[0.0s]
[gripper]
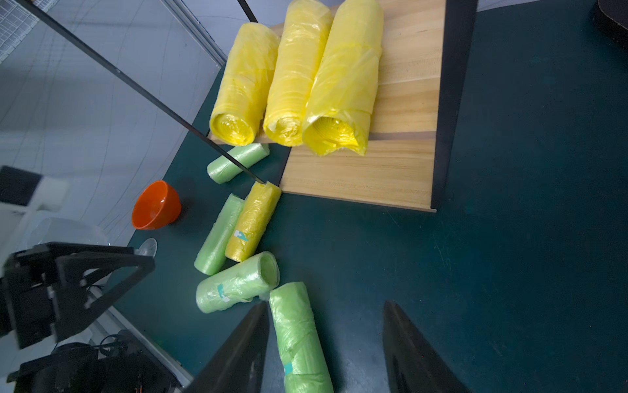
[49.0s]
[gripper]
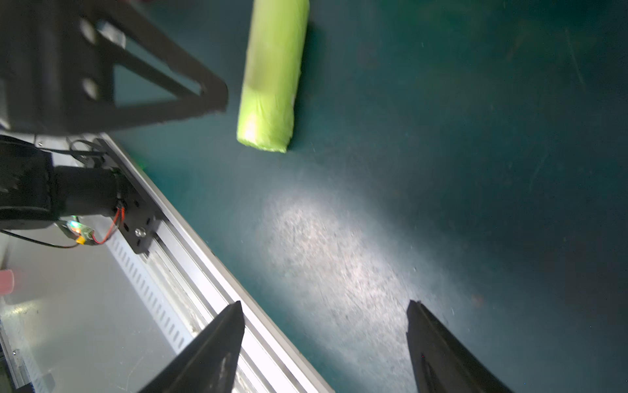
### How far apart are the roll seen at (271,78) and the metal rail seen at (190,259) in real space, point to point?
9.0in

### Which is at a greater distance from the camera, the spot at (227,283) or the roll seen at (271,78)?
the spot at (227,283)

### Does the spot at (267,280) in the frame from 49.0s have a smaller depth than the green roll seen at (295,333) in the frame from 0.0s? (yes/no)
yes

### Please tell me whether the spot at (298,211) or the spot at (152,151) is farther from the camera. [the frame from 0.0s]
the spot at (152,151)

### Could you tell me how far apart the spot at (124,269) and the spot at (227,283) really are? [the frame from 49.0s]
8.0in

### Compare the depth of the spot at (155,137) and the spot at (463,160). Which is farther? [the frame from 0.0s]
the spot at (155,137)

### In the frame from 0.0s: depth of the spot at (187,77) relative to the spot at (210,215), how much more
7.5in

